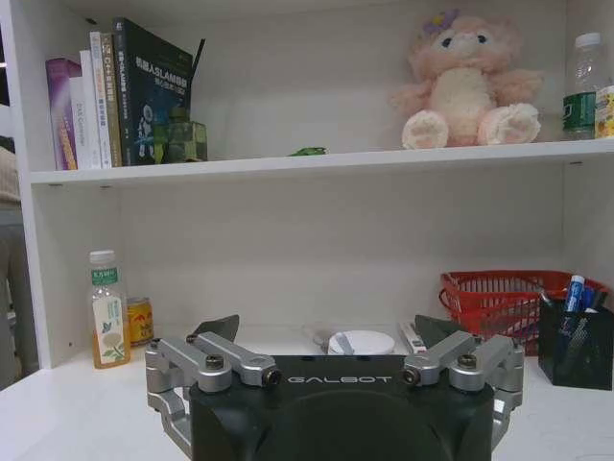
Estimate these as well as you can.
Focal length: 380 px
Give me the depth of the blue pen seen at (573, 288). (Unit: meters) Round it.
approximately 0.57m
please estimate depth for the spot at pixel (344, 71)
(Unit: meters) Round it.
approximately 0.78m
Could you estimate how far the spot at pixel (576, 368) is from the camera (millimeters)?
approximately 529mm
